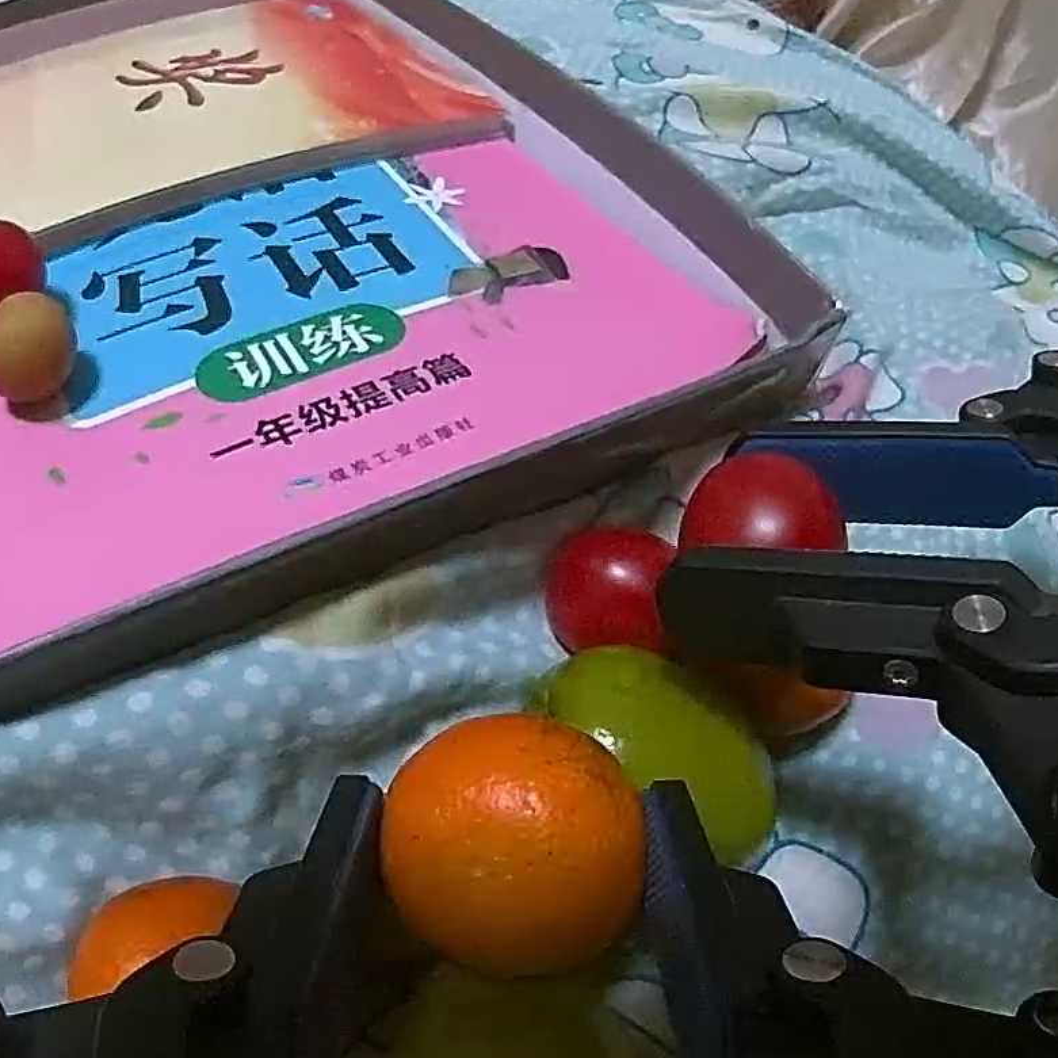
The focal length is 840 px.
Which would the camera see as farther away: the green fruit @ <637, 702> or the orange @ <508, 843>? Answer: green fruit
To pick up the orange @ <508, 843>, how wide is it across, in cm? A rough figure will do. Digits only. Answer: 4
